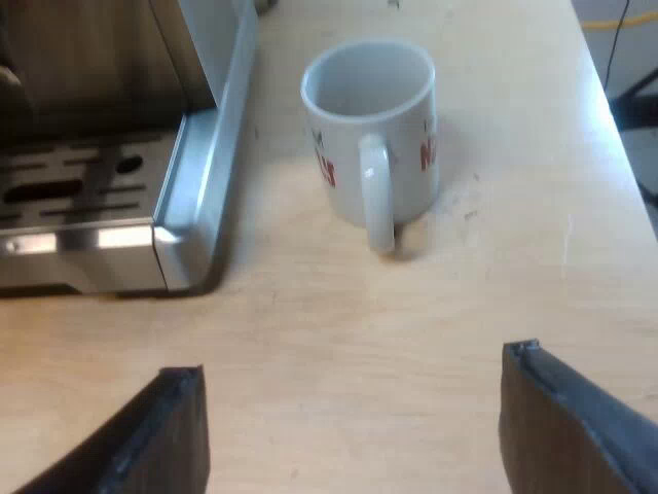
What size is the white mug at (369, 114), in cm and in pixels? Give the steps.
True size ≈ 13.6 cm
Edges: (366, 40), (375, 249)
Size in pixels = √((375 - 366)² + (249 - 40)²) = 209 px
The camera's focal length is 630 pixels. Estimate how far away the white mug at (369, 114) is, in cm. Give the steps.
Distance from the camera = focal length · true size / size in pixels = 630 · 13.6 / 209 = 41.0 cm
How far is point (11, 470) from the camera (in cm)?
35.3
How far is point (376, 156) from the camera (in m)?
0.353
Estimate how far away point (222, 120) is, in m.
0.452
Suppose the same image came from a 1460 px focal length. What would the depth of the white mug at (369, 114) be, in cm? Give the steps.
Distance from the camera = focal length · true size / size in pixels = 1460 · 13.6 / 209 = 95.0 cm
